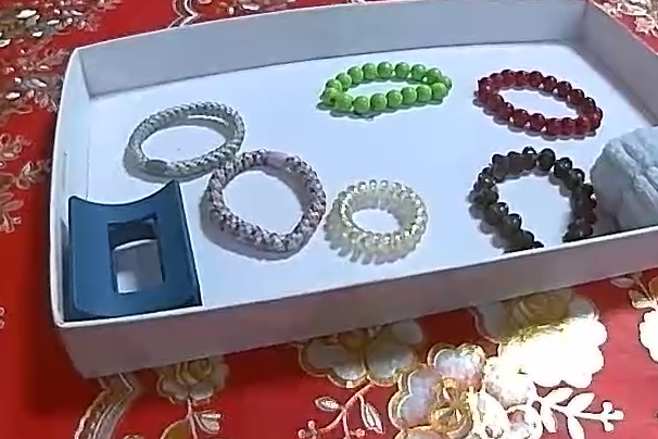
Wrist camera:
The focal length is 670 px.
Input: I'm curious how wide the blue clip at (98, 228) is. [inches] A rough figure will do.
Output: about 2 in
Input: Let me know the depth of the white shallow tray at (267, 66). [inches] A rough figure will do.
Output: about 15 in
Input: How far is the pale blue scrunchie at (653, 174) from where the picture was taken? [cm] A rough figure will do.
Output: about 25 cm
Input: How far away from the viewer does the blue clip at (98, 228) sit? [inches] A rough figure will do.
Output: about 10 in
